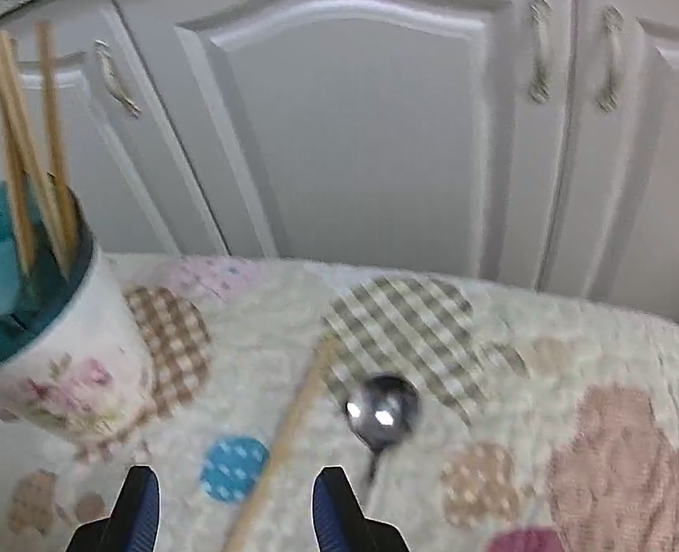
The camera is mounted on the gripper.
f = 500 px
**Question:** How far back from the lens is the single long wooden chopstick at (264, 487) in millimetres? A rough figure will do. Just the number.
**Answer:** 253

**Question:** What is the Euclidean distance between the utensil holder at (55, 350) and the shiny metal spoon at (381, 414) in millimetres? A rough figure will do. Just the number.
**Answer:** 172

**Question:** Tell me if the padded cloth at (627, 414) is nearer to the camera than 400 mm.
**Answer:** yes

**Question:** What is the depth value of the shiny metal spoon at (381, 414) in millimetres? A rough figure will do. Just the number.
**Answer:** 258

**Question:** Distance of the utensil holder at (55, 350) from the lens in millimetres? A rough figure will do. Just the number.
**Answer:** 212

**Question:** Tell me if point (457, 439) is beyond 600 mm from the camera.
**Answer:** no

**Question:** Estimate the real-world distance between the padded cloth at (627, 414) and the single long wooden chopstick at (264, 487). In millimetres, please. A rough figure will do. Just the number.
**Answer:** 219

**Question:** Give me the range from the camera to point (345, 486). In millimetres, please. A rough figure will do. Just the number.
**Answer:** 111

